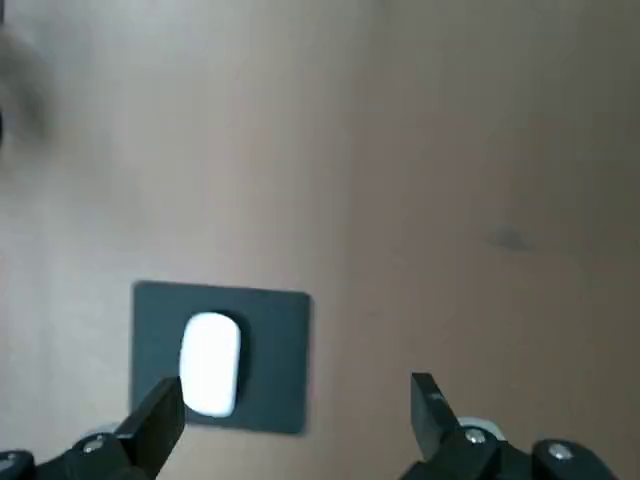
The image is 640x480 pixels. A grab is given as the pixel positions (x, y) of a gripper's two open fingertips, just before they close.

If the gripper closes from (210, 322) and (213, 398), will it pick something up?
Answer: No

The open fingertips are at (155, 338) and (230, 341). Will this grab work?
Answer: No

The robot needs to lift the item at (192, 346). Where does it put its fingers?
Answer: [[174, 356], [249, 365]]

